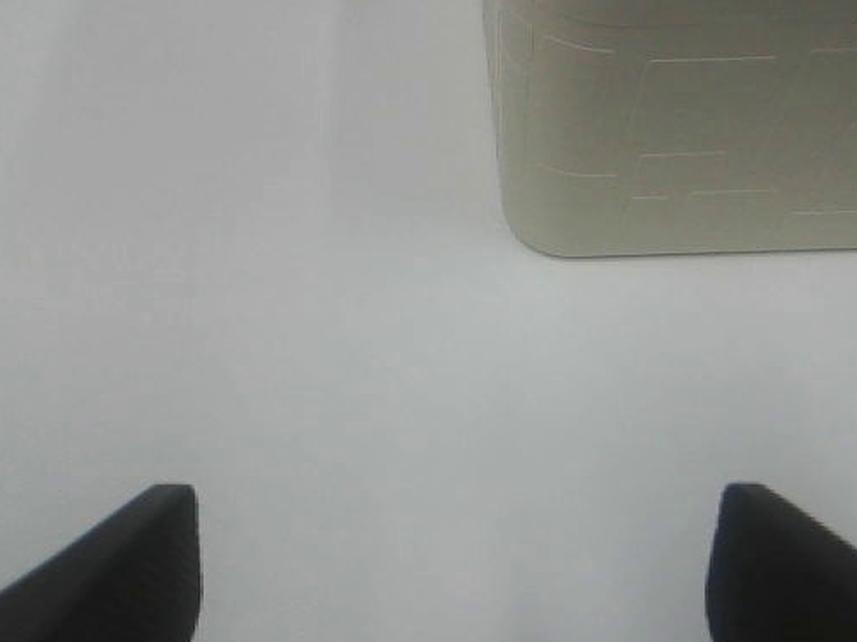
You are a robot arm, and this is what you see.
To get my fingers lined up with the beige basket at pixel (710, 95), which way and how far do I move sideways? Taken left-right from the claw, the beige basket at pixel (710, 95) is located 100 millimeters to the right.
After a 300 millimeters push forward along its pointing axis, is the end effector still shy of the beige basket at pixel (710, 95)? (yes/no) No.
